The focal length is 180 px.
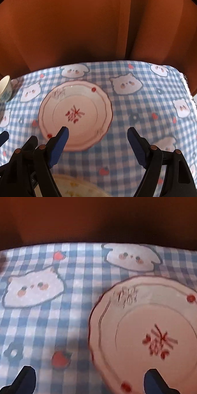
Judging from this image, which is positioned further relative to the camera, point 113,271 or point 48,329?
point 113,271

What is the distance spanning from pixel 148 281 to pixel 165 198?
6.30 inches

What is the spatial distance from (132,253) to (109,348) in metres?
0.20

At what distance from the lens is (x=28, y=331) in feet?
0.74

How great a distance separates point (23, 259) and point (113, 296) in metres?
0.20

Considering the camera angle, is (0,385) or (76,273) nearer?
(0,385)

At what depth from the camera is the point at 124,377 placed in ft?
0.55

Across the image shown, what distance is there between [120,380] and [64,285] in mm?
172

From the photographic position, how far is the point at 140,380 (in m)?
0.18

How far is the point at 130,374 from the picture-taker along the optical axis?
7.03 inches

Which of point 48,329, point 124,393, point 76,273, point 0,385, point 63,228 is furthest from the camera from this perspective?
point 63,228

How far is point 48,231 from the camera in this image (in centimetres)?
32.3

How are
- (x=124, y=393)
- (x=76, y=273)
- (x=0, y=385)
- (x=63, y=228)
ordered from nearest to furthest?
(x=124, y=393)
(x=0, y=385)
(x=76, y=273)
(x=63, y=228)

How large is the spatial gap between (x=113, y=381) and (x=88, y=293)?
0.14m

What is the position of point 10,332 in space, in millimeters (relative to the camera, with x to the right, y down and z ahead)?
(-123, 49, 223)

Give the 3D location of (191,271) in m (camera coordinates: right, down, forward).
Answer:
(0.178, -0.051, 0.310)

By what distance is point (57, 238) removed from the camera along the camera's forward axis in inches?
13.32

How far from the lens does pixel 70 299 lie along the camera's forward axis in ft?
0.85

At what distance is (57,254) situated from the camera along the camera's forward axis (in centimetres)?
32.5

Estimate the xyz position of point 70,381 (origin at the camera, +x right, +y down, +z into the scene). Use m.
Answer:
(-0.032, 0.098, 0.186)

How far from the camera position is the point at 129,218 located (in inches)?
12.00

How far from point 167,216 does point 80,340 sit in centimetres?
26.5

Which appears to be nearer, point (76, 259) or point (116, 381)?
point (116, 381)
